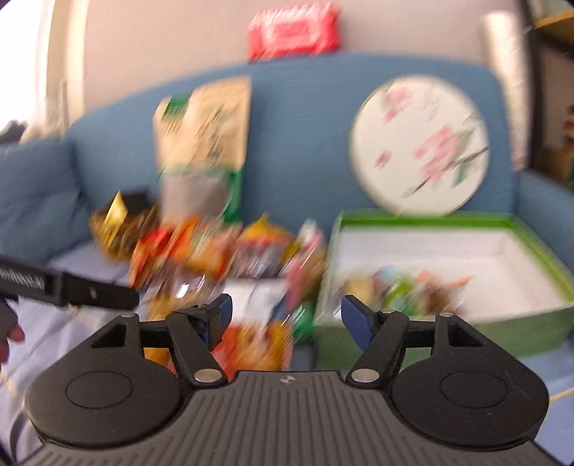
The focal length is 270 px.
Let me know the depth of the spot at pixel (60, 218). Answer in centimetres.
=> 44.6 centimetres
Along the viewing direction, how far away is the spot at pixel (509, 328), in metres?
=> 0.161 metres
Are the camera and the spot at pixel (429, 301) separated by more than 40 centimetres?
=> no
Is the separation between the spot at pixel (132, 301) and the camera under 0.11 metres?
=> no
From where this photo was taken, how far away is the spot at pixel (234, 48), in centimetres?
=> 45.8 centimetres
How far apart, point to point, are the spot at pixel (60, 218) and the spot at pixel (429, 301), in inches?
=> 27.9 inches
